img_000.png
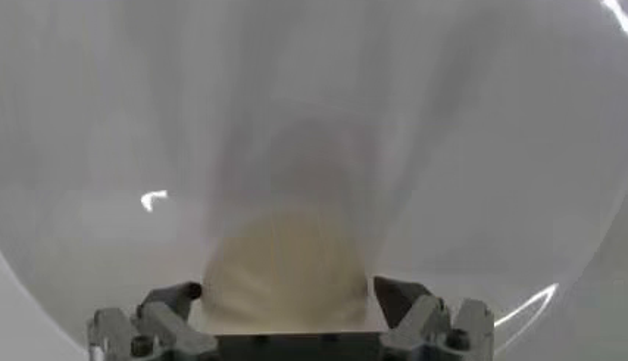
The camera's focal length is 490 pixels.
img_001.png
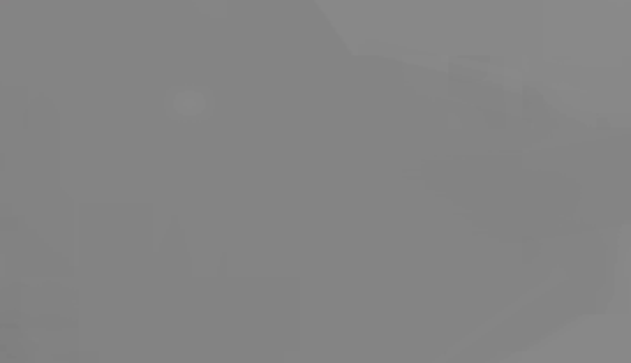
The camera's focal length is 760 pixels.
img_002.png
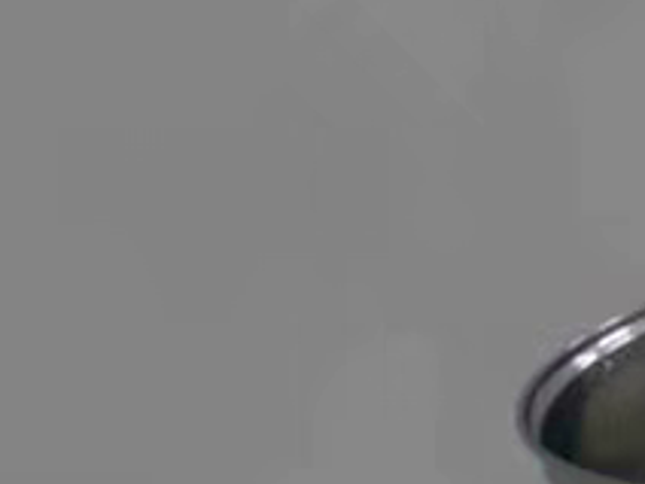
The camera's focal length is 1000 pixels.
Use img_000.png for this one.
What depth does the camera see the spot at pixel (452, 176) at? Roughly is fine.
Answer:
10 inches
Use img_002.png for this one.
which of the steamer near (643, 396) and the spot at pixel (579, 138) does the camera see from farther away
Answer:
the spot at pixel (579, 138)
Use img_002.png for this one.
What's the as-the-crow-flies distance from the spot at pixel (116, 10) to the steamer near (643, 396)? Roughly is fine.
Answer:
14 inches
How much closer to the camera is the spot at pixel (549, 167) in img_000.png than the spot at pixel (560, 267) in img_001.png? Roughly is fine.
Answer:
14 inches
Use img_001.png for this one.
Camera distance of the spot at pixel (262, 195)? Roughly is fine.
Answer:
25 inches
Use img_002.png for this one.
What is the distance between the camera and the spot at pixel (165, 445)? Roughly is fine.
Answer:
25 inches
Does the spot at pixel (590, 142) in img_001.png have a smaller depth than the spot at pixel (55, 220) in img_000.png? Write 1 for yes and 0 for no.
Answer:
0
